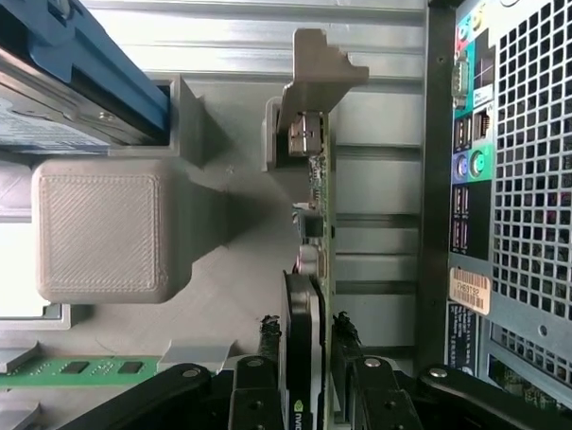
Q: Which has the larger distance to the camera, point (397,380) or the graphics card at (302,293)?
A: The graphics card at (302,293)
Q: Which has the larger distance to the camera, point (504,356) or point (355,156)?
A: Point (355,156)
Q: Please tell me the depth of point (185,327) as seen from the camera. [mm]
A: ~213 mm
